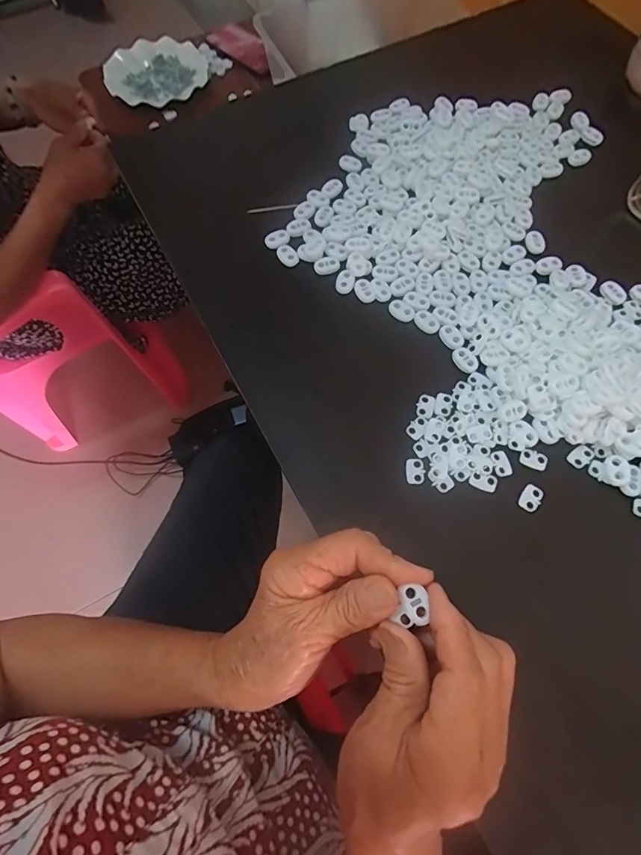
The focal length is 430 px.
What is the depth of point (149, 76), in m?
0.796
